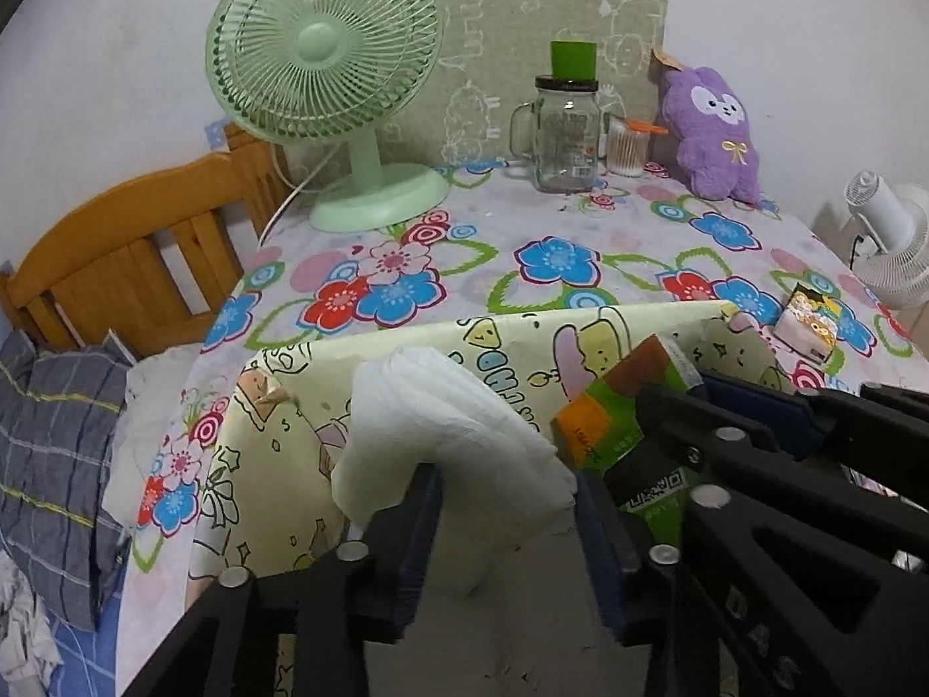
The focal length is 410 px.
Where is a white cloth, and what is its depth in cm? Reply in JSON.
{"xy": [417, 408], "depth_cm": 11.7}
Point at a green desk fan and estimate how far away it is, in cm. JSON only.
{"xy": [285, 61], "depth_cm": 22.2}
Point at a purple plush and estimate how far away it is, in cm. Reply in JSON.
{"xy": [703, 112], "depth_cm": 41.5}
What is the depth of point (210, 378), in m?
0.260
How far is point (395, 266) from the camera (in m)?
0.348
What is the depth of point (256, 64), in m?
0.220
